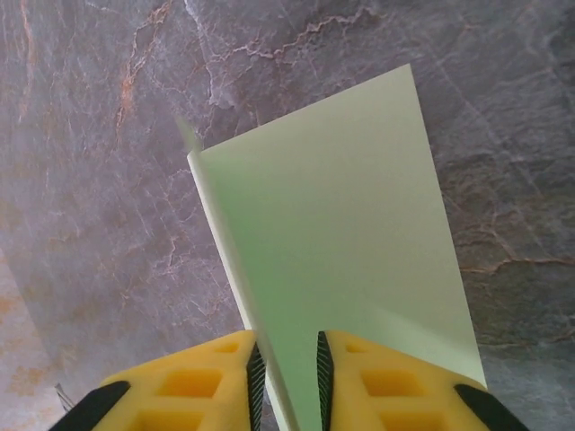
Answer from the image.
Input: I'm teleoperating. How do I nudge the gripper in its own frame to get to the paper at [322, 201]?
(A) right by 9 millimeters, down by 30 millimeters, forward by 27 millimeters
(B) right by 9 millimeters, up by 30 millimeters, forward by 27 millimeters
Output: B
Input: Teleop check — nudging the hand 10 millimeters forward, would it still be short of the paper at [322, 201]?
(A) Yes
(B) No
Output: A
